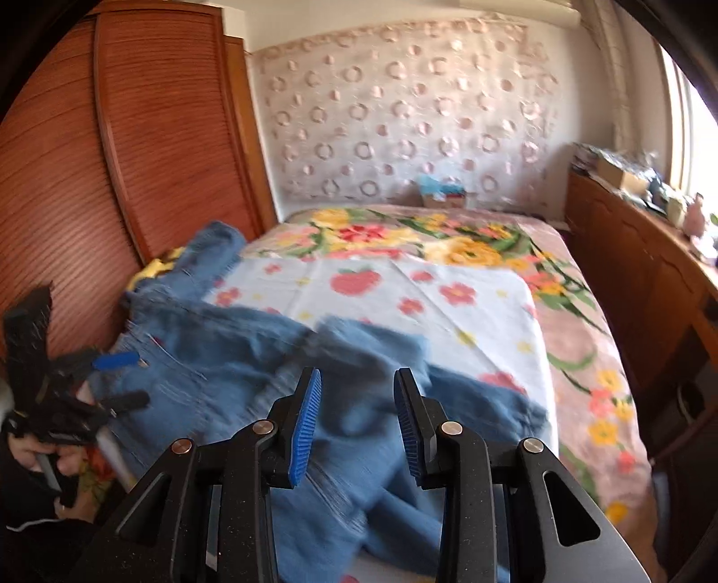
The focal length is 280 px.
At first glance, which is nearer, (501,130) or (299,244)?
(299,244)

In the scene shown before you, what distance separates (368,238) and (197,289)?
34.90 inches

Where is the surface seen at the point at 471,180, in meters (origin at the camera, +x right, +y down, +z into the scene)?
(0.883, -0.968, 1.824)

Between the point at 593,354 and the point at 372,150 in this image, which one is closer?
the point at 593,354

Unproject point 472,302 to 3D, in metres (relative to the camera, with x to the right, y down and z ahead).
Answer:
(0.153, -0.008, 0.342)

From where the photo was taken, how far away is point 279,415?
0.084 meters

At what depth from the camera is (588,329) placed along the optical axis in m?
0.625

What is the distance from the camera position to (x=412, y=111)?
5.456ft

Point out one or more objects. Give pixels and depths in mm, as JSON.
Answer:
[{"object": "bed", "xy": [584, 359], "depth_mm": 552}]

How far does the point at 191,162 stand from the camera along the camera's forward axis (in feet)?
3.202

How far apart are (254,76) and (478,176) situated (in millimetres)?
2057

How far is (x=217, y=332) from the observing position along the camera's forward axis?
11.68 inches

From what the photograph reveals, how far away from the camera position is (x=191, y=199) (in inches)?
40.43

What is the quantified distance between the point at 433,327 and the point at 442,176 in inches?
77.74

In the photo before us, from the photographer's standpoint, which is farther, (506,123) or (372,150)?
(372,150)

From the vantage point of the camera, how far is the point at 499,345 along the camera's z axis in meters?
0.276

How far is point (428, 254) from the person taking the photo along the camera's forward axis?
3.427ft

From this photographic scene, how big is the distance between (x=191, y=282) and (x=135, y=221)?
2.165 ft
